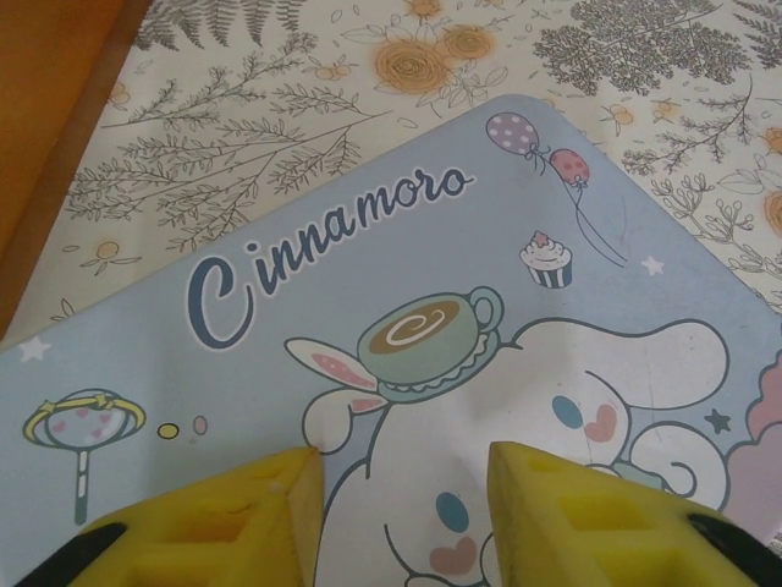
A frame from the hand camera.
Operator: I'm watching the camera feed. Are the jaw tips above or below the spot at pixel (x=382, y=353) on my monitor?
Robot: below
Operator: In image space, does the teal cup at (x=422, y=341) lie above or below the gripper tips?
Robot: above
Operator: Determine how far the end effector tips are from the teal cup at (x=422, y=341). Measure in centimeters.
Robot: 3
